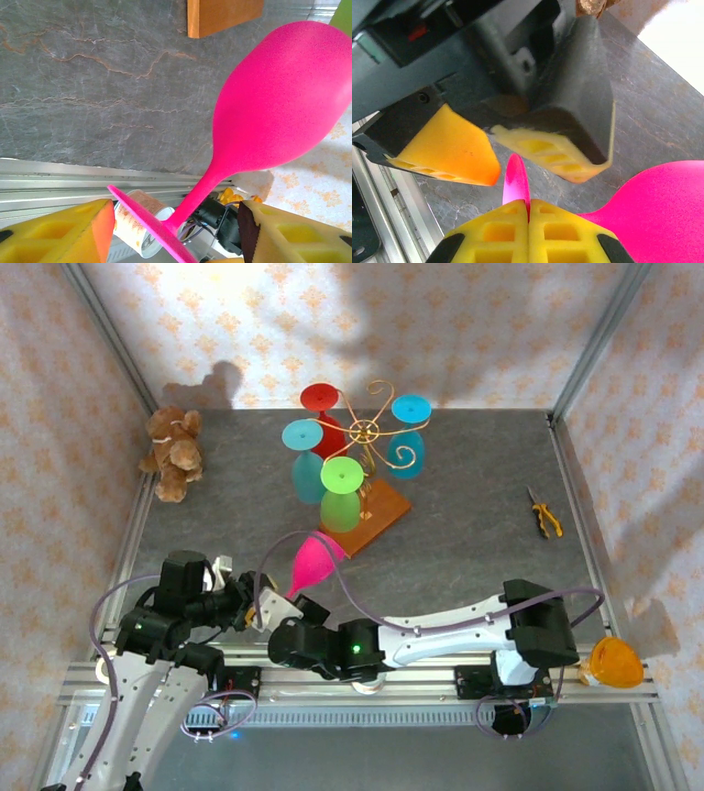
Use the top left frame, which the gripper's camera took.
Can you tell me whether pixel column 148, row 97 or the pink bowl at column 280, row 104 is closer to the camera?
the pink bowl at column 280, row 104
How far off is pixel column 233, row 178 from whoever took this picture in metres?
0.798 meters
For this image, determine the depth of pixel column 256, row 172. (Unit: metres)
0.821 meters
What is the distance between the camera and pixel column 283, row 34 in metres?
0.135 meters
